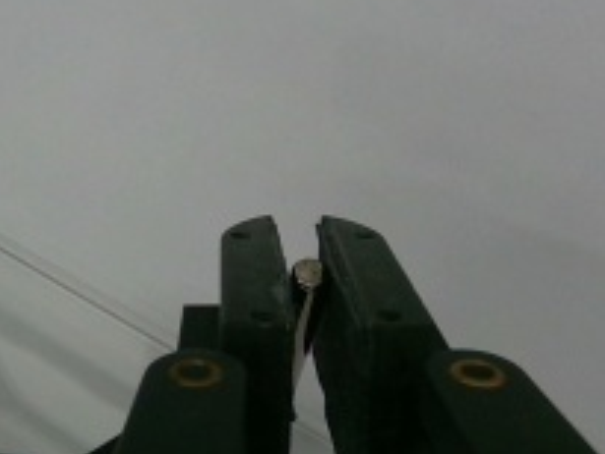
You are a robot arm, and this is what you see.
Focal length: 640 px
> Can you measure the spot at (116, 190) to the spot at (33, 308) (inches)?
1.5 inches
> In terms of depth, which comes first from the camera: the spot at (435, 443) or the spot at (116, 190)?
The spot at (435, 443)
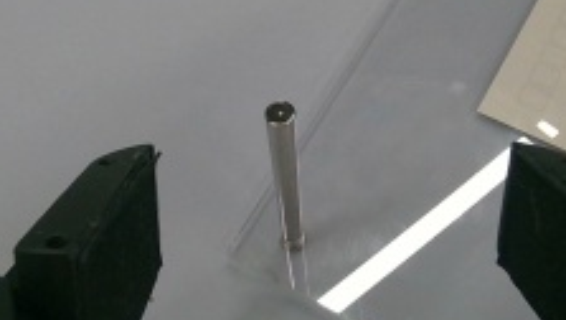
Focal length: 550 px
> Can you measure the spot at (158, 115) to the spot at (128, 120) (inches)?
0.4 inches
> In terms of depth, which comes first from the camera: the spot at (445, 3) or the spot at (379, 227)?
The spot at (379, 227)
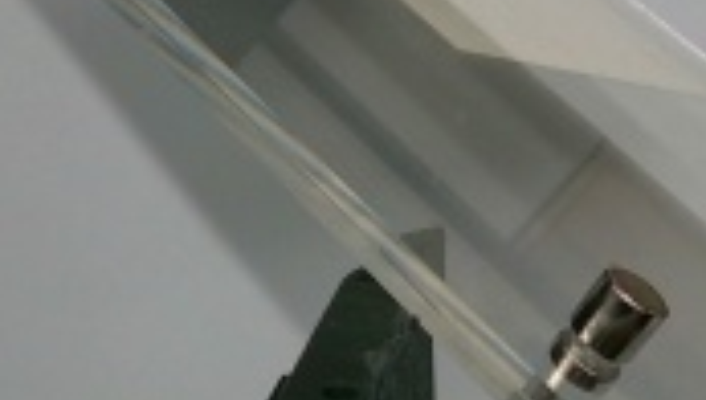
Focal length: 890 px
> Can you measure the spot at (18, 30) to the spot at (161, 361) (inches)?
4.6 inches
